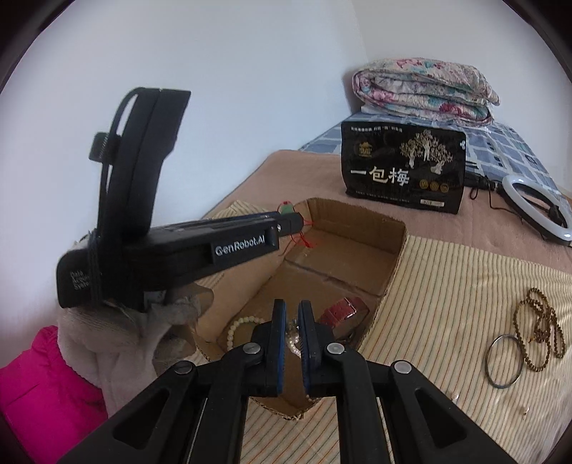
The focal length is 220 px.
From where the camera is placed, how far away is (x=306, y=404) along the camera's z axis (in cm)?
18.5

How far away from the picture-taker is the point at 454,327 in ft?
0.636

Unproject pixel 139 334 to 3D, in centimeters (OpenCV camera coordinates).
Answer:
(-8.1, 4.7, 9.3)

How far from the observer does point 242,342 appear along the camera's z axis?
0.253m

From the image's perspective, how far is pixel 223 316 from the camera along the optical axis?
0.268 metres

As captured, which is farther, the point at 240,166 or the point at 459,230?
the point at 240,166

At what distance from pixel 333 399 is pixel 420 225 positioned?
29.8cm

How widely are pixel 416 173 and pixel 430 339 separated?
0.274 metres

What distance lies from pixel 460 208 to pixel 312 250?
0.306 metres

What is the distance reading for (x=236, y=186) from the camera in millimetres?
578

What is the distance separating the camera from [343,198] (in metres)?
0.423

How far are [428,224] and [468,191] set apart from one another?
7.15 inches

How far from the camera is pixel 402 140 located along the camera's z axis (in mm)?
310

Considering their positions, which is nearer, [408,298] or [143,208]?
[143,208]

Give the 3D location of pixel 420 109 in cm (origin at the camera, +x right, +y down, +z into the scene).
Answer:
(62.8, -65.9, 74.5)

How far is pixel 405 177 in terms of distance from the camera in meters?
0.339

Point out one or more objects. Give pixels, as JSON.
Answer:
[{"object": "pale bead strand", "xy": [294, 348]}]
